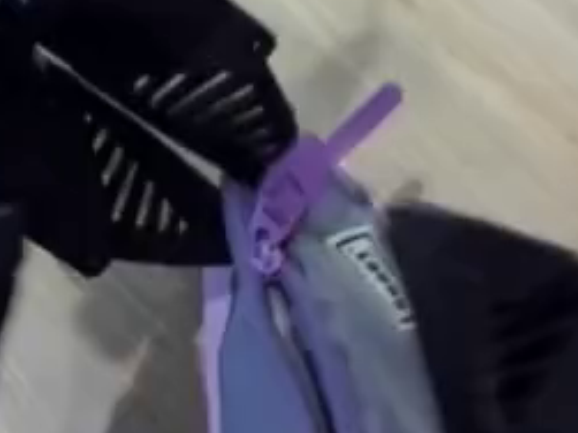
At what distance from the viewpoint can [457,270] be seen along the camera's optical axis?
164mm

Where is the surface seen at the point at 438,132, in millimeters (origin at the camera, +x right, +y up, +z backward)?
(60, 34, -347)

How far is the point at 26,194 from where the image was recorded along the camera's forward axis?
0.22 m

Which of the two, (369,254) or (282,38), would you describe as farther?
(282,38)

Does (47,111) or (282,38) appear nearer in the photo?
(47,111)

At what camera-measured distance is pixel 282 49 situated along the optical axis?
363 mm

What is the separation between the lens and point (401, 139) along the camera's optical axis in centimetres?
34.8

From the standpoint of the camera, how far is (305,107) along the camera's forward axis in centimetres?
35.5

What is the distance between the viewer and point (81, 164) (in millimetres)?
224

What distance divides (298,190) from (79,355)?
139mm

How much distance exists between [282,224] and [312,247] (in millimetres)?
17

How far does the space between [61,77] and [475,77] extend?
19.0 centimetres

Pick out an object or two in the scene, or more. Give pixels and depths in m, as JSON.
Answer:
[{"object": "bag", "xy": [316, 429], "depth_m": 0.229}]

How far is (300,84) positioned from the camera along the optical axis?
0.36 metres

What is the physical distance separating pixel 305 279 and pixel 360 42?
0.500 feet

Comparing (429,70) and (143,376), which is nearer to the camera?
(143,376)

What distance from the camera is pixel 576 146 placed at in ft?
1.12

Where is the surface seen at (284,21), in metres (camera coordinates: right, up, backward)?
(-0.002, 0.086, -0.367)
